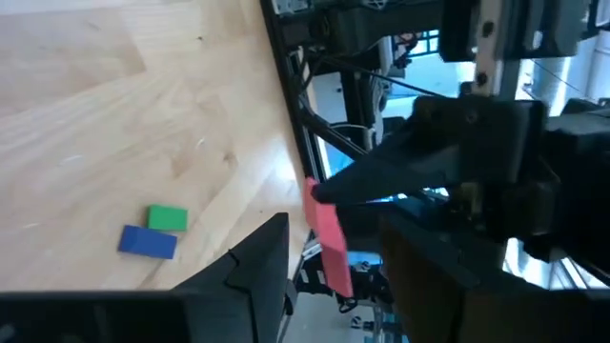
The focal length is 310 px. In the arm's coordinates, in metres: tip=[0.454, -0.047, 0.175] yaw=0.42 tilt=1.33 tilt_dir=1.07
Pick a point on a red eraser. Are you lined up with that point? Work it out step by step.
Red eraser: at (320, 212)
Where the gripper would land if lowered vertically: (4, 239)
Offset right in the picture ≈ 0.009 m
Offset up in the picture ≈ 0.007 m
Picture right, in the arm's axes = (cos(yaw), sin(yaw)) = (cos(0.42), sin(0.42)) = (0.913, 0.408)
Picture up, in the arm's axes = (-sin(yaw), cos(yaw)) = (-0.408, 0.913)
Move = offset right × picture right + offset up × picture up = 0.009 × (0.913, 0.408) + 0.007 × (-0.408, 0.913) = (0.005, 0.010) m
New position = tip + move = (0.454, -0.047) + (0.005, 0.010) = (0.459, -0.037) m
Length of the move = √(0.005² + 0.010²) = 0.011 m
Lined up (within 0.02 m)? 0.011 < 0.02, so yes
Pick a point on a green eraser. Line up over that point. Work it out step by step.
Green eraser: at (166, 217)
Where the gripper would land if lowered vertically: (4, 239)
Offset right in the picture ≈ 0.104 m
Offset up in the picture ≈ 0.026 m
Picture right, in the arm's axes = (cos(yaw), sin(yaw)) = (cos(0.42), sin(0.42)) = (0.913, 0.408)
Picture up, in the arm's axes = (-sin(yaw), cos(yaw)) = (-0.408, 0.913)
Move = offset right × picture right + offset up × picture up = 0.104 × (0.913, 0.408) + 0.026 × (-0.408, 0.913) = (0.084, 0.066) m
New position = tip + move = (0.454, -0.047) + (0.084, 0.066) = (0.538, 0.019) m
Length of the move = √(0.084² + 0.066²) = 0.107 m
Lined up before the move (within 0.02 m)? 0.107 ≥ 0.02, so no
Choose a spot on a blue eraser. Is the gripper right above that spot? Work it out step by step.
Blue eraser: at (145, 242)
Where the gripper would land if lowered vertically: (4, 239)
Offset right in the picture ≈ 0.087 m
Offset up in the picture ≈ 0.004 m
Picture right, in the arm's axes = (cos(yaw), sin(yaw)) = (cos(0.42), sin(0.42)) = (0.913, 0.408)
Picture up, in the arm's axes = (-sin(yaw), cos(yaw)) = (-0.408, 0.913)
Move = offset right × picture right + offset up × picture up = 0.087 × (0.913, 0.408) + 0.004 × (-0.408, 0.913) = (0.078, 0.039) m
New position = tip + move = (0.454, -0.047) + (0.078, 0.039) = (0.532, -0.008) m
Length of the move = √(0.078² + 0.039²) = 0.087 m
Lined up (within 0.02 m)? 0.087 ≥ 0.02, so no
